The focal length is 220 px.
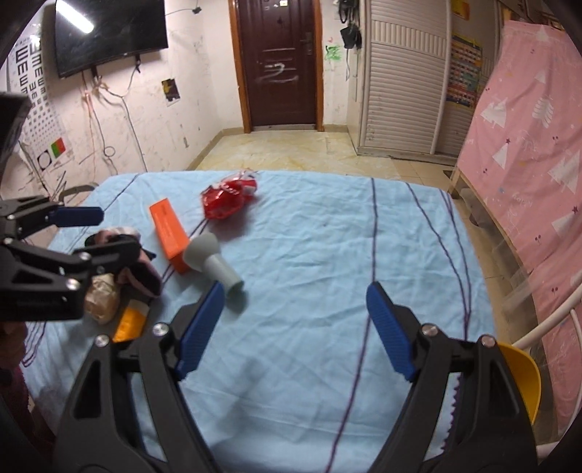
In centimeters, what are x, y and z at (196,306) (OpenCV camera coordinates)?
(-4.2, 3.3, 8.5)

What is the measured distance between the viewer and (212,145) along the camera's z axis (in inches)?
83.91

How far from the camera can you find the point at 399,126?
1600 mm

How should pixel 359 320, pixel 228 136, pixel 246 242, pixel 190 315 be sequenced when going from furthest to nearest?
pixel 228 136, pixel 246 242, pixel 359 320, pixel 190 315

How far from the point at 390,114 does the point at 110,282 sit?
1952 millimetres

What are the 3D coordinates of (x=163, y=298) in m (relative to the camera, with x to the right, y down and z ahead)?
(-0.106, 0.056, 0.152)

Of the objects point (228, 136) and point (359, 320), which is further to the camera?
point (228, 136)

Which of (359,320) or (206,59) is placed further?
(206,59)

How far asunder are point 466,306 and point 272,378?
0.153 m

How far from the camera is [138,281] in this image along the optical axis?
0.133 metres

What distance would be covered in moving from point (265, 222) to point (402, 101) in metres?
1.829

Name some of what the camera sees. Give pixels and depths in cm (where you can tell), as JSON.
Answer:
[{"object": "yellow bin", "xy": [523, 378]}, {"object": "blue tablecloth", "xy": [327, 236], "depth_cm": 19.3}]

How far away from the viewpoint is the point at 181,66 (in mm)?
1305

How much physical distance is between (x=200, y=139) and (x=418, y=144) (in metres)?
2.020

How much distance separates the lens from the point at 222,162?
187.7cm

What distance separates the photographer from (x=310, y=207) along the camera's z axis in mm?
219

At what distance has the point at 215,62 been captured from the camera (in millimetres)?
1738

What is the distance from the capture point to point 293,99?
210.6 centimetres
